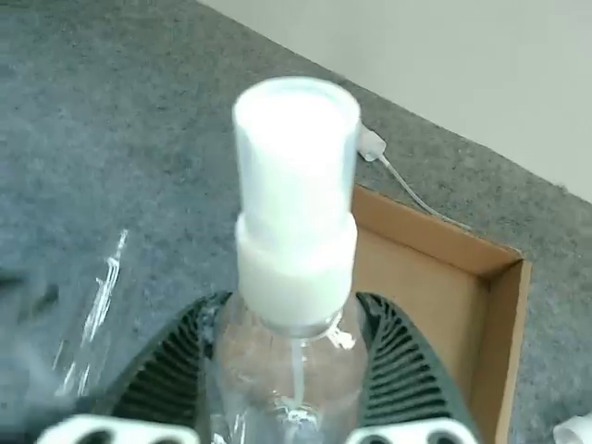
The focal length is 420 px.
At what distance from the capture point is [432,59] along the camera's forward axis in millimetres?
373

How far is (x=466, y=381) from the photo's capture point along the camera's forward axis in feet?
0.904

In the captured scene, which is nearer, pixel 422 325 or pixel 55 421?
pixel 55 421

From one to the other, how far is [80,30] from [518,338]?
19.36 inches

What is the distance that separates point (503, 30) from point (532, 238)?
168 millimetres

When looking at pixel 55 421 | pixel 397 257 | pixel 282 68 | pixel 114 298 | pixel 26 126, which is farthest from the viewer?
pixel 282 68

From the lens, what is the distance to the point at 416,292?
31.2cm

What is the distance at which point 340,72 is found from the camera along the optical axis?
437 mm

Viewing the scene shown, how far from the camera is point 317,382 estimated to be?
0.100 metres

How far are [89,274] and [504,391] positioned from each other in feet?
0.929

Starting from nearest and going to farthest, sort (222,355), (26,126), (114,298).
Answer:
(222,355) → (114,298) → (26,126)

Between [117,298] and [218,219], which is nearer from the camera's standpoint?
[117,298]

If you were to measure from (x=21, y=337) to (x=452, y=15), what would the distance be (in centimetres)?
39.7

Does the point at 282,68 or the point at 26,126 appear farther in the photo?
the point at 282,68

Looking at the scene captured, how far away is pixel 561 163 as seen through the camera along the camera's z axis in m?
0.368

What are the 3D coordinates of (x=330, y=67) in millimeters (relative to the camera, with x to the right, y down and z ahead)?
(25, -163, 440)

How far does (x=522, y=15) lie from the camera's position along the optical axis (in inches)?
12.23

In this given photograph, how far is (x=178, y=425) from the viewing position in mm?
81

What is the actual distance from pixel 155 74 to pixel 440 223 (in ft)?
1.007

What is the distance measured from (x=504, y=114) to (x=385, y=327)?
32.6 cm

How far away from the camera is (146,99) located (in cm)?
39.4

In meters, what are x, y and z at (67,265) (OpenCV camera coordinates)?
(-0.174, 0.031, 0.304)

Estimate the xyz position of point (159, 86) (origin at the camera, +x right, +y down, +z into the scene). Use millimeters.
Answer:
(-142, -131, 404)
